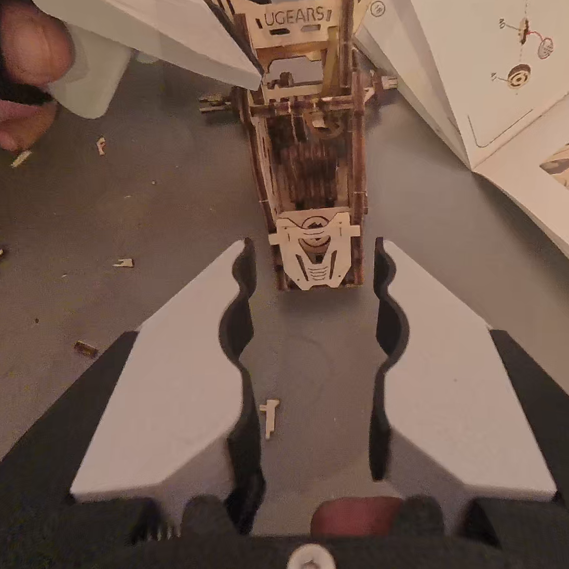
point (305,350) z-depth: 7.3 inches
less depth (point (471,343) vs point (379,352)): point (471,343)
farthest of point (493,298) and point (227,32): point (493,298)
